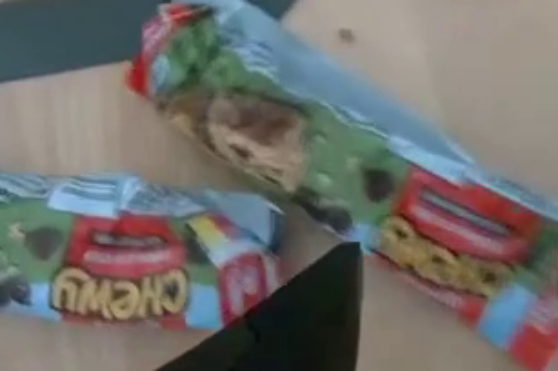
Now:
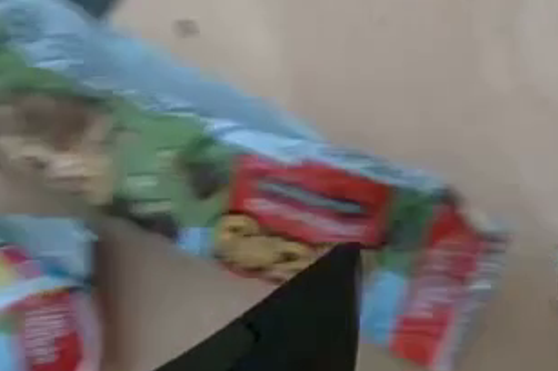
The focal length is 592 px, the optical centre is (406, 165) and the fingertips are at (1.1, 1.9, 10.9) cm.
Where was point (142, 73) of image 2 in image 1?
[327, 84]
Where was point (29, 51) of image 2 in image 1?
[241, 56]
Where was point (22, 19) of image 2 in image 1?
[234, 26]
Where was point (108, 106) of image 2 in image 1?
[307, 112]
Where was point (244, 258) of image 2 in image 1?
[399, 256]
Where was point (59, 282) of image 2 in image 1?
[253, 247]
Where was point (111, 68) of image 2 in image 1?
[303, 74]
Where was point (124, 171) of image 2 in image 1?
[313, 168]
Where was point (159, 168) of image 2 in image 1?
[344, 170]
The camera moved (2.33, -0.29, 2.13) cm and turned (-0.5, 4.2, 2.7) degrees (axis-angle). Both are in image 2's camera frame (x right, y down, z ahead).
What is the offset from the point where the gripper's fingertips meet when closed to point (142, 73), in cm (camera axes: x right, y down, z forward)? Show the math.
Match in image 1: (327, 84)
Lens distortion: small
Without the rotation = (327, 84) rotated by (0.5, -4.2, -2.7) degrees = (278, 83)
Shift in x = 278 - 142 = 136 px
Pixels from centre = 278 - 406 = -128 px
Depth = (focal length * move right - pixels from centre * move ahead) / shift = (592 * 2.33 - (-128) * 2.13) / 136 = (1379.36 - (-272.64)) / 136 = 1652 / 136 = 12.1 cm
Right of the camera = (x - centre x) * depth / focal length = (142 - 406) * 12.1 / 592 = -5.4 cm
Down from the camera = (y - centre y) * depth / focal length = (73 - 165) * 12.1 / 592 = -1.9 cm
From the fingertips = (right, down, depth) - fingertips = (-5.4, -1.9, 12.1) - (1.1, 1.9, 10.9) = (-6.5, -3.8, 1.2) cm
Between the fingers? no
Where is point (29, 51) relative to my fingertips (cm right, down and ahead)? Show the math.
Match in image 1: (241, 56)
Lens distortion: small
Without the rotation = (241, 56) rotated by (0.5, -4.2, -2.7) degrees = (188, 57)
Shift in x = 188 - 29 = 159 px
Pixels from centre = 188 - 406 = -218 px
Depth = (focal length * move right - pixels from centre * move ahead) / shift = (592 * 2.33 - (-218) * 2.13) / 159 = (1379.36 - (-464.34)) / 159 = 1843.7 / 159 = 11.6 cm
Right of the camera = (x - centre x) * depth / focal length = (29 - 406) * 11.6 / 592 = -7.4 cm
Down from the camera = (y - centre y) * depth / focal length = (51 - 165) * 11.6 / 592 = -2.2 cm
From the fingertips = (right, down, depth) - fingertips = (-7.4, -2.2, 11.6) - (1.1, 1.9, 10.9) = (-8.5, -4.1, 0.7) cm
Between the fingers? no
